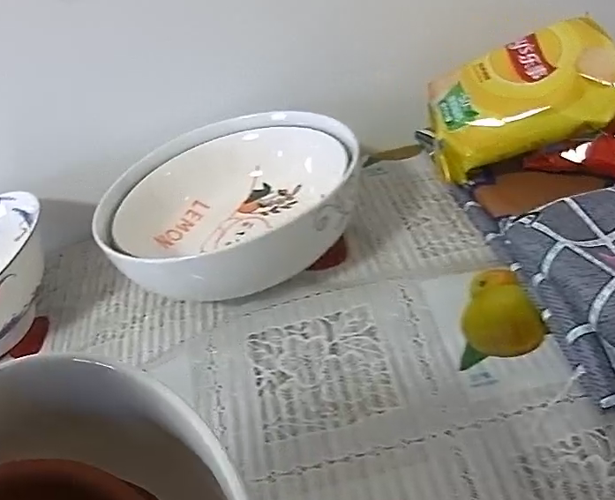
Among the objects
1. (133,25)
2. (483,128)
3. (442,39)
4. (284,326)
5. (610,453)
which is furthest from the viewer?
(442,39)

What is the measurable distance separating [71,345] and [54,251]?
0.160 metres

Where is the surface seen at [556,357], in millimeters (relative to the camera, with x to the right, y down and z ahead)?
(145, 55, 289)

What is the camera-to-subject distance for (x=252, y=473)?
0.266 m

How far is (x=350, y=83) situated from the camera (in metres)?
0.483

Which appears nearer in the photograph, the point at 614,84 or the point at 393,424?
the point at 393,424

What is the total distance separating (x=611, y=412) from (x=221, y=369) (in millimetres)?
230

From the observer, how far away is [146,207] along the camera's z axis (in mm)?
430

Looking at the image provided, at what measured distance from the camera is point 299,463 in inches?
10.49

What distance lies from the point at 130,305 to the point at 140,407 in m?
0.295

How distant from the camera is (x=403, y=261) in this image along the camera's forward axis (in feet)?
1.234

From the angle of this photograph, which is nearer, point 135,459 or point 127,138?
point 135,459

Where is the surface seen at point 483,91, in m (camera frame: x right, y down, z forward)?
(0.135, -0.129, 0.397)

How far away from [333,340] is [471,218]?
15.1 centimetres

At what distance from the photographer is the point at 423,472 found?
0.248 meters

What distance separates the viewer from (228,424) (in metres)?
0.295

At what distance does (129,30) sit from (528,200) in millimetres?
344

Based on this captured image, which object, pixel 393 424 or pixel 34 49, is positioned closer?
pixel 393 424

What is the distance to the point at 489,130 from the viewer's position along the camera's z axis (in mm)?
385

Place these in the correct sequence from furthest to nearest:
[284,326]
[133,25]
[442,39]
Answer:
[442,39], [133,25], [284,326]

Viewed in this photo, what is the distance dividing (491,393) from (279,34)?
33.8 cm

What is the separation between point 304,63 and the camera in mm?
467

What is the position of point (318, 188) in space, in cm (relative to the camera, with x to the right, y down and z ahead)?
(0.8, -4.9, 42.4)
